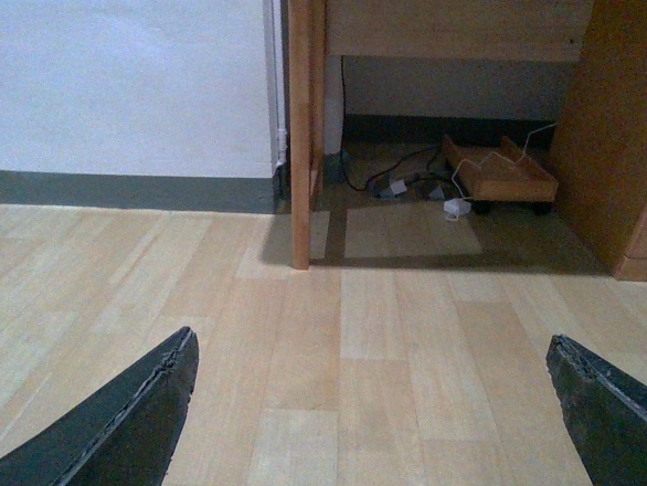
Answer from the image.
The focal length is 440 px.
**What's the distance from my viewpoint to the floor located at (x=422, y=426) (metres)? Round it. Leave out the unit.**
0.68

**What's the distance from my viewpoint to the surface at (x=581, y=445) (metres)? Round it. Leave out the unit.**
0.09

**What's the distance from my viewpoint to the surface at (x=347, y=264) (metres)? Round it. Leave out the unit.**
1.09

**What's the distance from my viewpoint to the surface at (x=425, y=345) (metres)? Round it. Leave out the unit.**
0.84

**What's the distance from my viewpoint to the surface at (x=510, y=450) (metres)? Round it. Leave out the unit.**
0.64

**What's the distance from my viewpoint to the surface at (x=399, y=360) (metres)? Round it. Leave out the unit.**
0.80

